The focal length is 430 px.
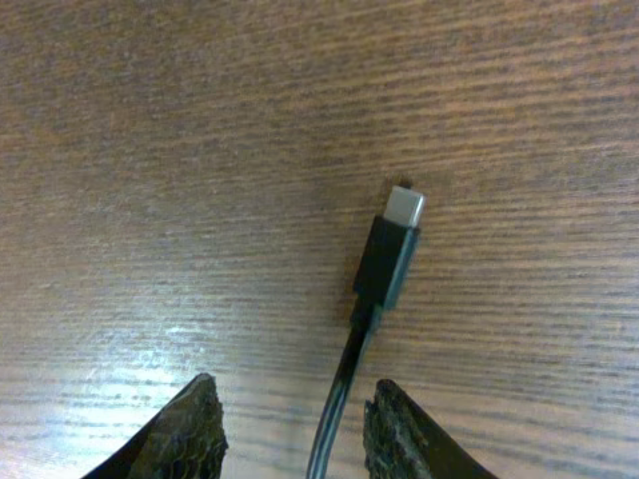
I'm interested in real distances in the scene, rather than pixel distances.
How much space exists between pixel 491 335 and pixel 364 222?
38 mm

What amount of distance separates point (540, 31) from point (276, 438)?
0.118m

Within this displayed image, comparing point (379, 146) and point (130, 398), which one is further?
point (130, 398)

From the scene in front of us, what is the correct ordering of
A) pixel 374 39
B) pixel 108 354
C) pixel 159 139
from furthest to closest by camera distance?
pixel 108 354, pixel 159 139, pixel 374 39

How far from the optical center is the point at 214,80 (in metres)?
0.106

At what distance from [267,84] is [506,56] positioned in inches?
2.02

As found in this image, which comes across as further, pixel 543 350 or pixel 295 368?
pixel 295 368

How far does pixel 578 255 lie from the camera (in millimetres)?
89

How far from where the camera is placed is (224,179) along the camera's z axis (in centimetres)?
11.1

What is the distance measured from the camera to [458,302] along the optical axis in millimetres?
99

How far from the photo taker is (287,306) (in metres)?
0.114

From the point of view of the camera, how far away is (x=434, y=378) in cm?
10.5

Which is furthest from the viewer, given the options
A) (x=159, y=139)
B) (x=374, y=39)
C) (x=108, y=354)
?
(x=108, y=354)

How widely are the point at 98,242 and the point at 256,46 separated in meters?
0.077

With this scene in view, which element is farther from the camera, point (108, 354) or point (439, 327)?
point (108, 354)

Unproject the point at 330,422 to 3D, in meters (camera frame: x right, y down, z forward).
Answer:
(0.003, 0.045, 0.107)

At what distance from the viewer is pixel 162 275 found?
0.410 feet

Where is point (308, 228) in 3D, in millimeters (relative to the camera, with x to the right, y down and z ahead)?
(-3, -3, 107)

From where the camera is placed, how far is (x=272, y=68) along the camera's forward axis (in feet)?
0.330

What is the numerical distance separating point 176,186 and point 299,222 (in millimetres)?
37

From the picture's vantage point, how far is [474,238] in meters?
0.095

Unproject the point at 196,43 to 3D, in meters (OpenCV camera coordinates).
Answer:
(-0.030, -0.049, 0.105)
